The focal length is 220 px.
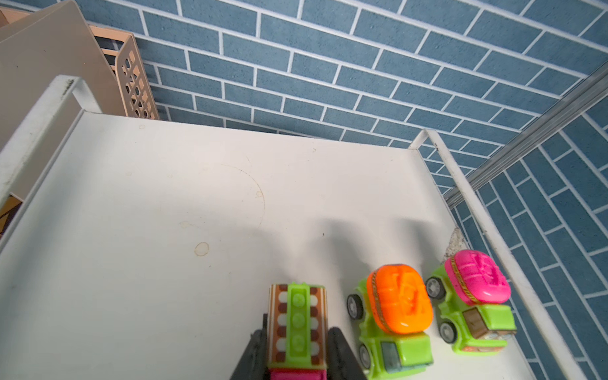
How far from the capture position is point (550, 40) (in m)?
0.414

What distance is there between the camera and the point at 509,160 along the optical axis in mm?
589

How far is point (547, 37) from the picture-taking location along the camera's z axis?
41.0 cm

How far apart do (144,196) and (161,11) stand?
37.4cm

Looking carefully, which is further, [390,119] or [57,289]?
[390,119]

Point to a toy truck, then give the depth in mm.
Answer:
[298, 312], 77 mm

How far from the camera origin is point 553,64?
1.461 feet

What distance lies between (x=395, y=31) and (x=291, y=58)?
0.179 meters

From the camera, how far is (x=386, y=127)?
54.0 centimetres

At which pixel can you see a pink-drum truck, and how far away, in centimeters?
[477, 281], 12.4 centimeters

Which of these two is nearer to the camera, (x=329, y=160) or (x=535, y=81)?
(x=329, y=160)

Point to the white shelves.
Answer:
[158, 233]

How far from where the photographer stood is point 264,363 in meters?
0.069

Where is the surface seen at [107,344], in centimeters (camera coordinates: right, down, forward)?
(-8.9, 6.5, 9.3)

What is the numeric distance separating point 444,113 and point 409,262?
47.7cm

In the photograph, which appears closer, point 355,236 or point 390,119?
point 355,236

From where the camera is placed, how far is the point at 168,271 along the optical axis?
11.6 cm

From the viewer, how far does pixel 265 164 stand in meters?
0.176

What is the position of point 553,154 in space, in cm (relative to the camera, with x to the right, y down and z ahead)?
(55.2, -7.1, 51.6)

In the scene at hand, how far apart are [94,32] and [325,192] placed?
1.445ft

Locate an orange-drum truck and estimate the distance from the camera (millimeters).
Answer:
(397, 299), 101 millimeters
